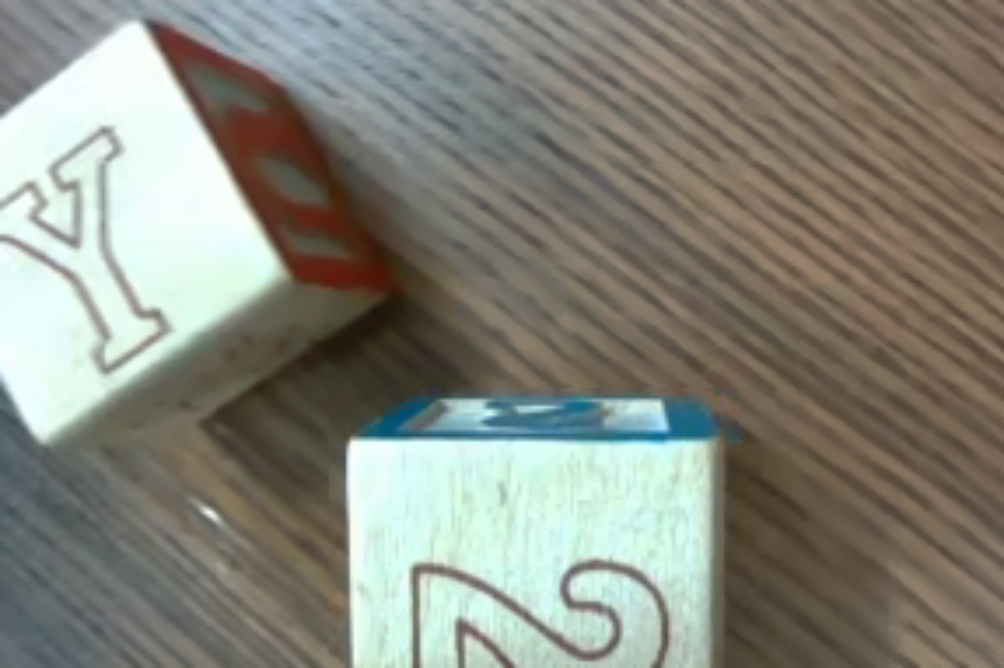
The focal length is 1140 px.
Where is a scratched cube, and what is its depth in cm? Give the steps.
Pixel: (533, 501)
Endpoints: (351, 606), (718, 606)
Size in pixels = 718 - 351 = 367 px
True size ≈ 2.9 cm
Distance = focal length * true size / size in pixels = 1140 * 2.9 / 367 = 9.0 cm
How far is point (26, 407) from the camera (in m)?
0.11
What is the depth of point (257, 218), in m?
0.10
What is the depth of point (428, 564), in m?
0.09
